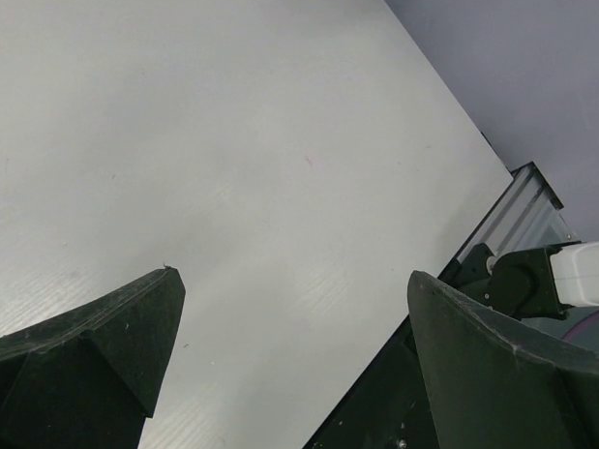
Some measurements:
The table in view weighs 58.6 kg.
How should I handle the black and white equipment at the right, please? Please move it gently and avoid knocking it or tugging on anything attached to it.
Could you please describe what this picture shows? Two dark gripper fingers reach in from the bottom over a bare, pale, lightly scuffed surface, with some black and white equipment beside a grey area on the right.
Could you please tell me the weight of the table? 58.6 kg
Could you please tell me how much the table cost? I can't tell from the photo.
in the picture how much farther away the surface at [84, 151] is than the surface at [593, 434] about 12.7 inches
